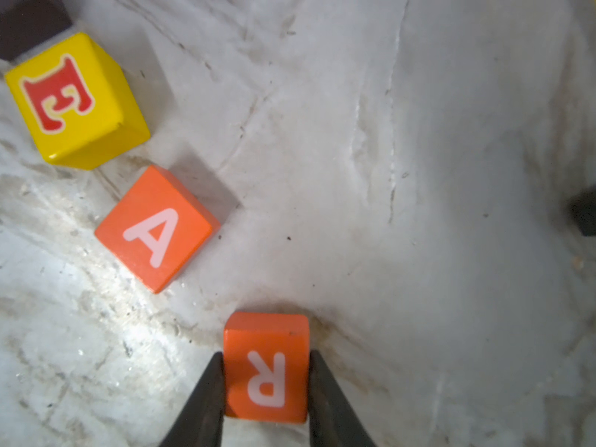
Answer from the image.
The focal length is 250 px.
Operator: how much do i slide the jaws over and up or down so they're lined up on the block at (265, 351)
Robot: left: 0.1 centimeters, up: 1.4 centimeters
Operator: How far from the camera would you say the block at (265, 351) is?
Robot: about 8.4 centimeters
